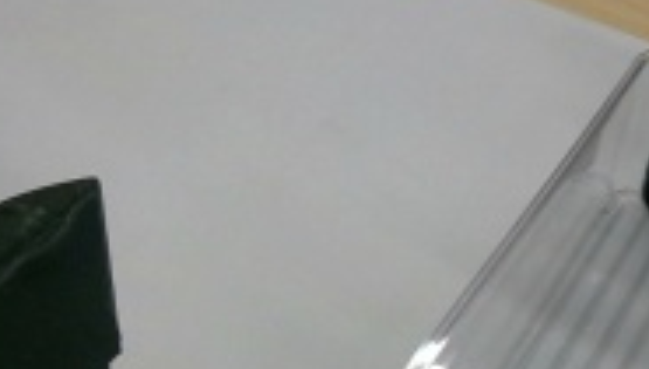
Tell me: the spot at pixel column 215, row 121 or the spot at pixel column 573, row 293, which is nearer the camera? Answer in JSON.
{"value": "spot at pixel column 573, row 293"}
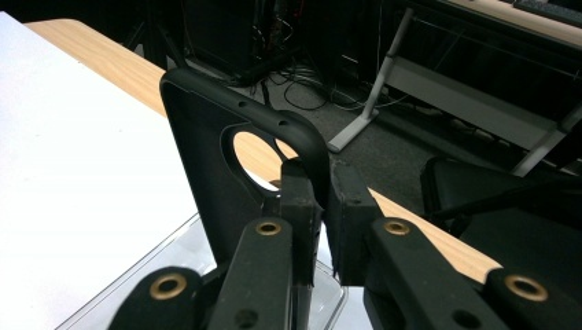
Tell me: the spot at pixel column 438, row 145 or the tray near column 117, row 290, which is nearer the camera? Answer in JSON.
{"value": "tray near column 117, row 290"}
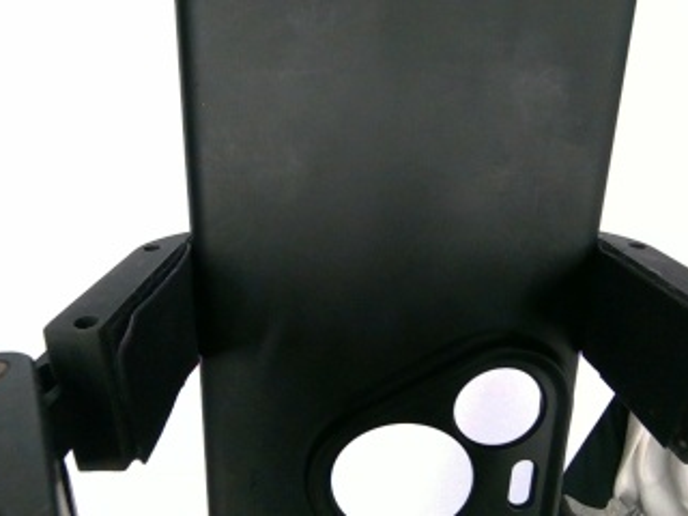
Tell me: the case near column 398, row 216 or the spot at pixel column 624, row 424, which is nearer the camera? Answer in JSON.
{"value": "case near column 398, row 216"}
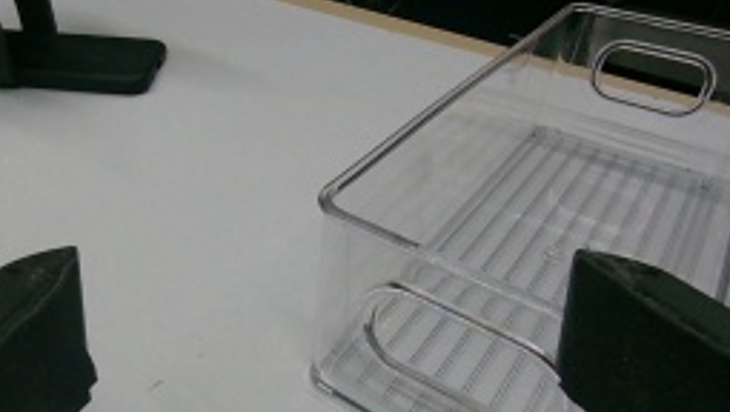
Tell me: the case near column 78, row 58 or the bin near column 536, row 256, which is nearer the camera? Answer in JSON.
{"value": "bin"}
